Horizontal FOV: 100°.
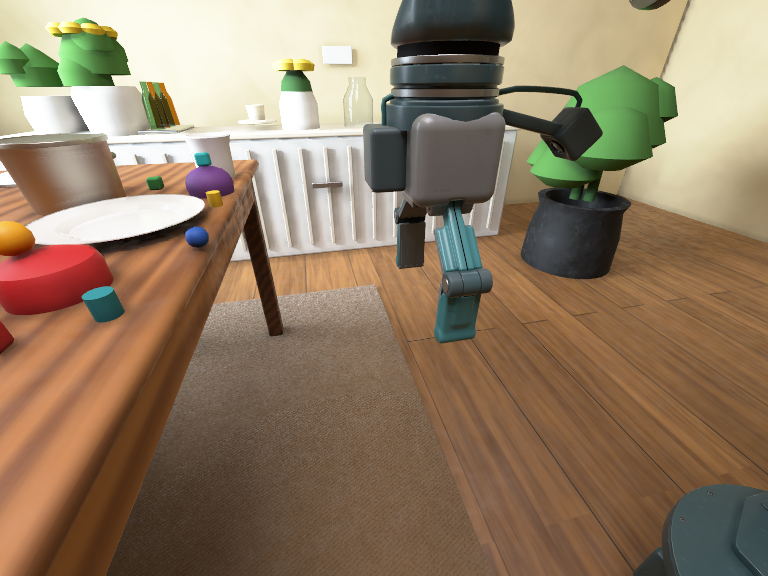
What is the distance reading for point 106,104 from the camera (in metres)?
1.579

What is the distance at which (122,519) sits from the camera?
283 millimetres

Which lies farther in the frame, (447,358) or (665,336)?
(665,336)

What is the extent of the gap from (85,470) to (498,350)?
1.352m

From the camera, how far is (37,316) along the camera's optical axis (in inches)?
13.59

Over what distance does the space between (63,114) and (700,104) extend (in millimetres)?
4270

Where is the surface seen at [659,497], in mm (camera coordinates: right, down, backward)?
(743, 565, -875)

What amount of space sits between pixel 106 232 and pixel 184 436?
76.1cm

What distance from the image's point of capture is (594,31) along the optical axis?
2513 mm

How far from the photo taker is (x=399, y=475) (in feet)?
3.002

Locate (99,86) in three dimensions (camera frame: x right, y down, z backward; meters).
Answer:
(-1.360, -0.964, -1.551)

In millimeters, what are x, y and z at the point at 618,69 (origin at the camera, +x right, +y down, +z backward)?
(1123, -1046, -1553)

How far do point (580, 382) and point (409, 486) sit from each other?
2.526 feet

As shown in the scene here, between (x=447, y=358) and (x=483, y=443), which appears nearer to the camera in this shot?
(x=483, y=443)

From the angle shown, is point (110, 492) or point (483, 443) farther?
point (483, 443)

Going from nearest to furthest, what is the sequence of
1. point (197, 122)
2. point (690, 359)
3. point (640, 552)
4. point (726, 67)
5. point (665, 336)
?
point (640, 552), point (690, 359), point (665, 336), point (197, 122), point (726, 67)

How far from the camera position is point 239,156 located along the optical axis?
1.792 m

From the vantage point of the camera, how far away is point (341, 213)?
6.834 ft

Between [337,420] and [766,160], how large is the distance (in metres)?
3.322

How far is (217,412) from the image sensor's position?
3.605 feet

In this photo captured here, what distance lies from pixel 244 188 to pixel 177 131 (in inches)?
51.81

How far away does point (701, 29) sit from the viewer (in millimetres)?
2519

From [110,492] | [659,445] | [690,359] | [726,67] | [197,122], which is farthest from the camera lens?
[726,67]
